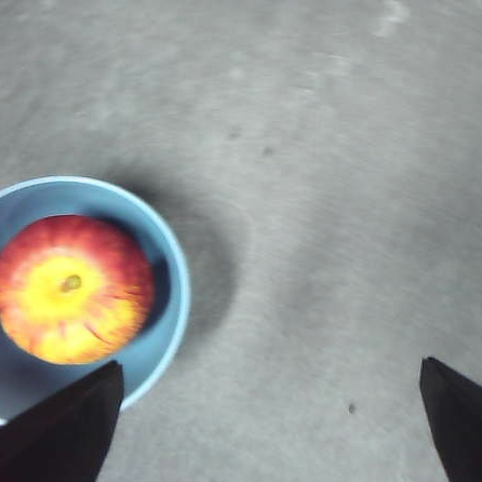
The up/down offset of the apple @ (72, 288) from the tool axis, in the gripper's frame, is 2 centimetres down.
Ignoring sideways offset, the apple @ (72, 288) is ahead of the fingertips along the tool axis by 10 centimetres.
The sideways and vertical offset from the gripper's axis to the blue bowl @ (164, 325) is 6 centimetres left and 6 centimetres down.
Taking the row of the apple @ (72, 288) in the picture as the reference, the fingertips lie below it.
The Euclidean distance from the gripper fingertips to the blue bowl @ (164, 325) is 15 centimetres.
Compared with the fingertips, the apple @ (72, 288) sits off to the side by 9 centimetres left.
